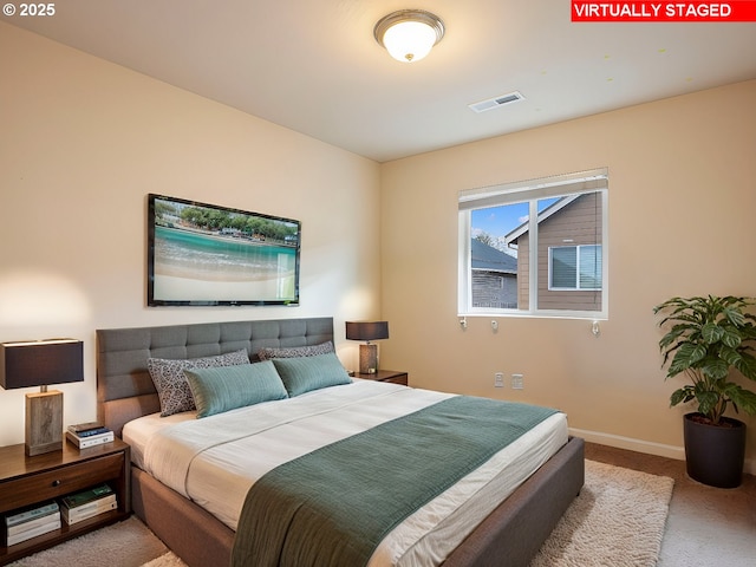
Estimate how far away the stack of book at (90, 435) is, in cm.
243.6
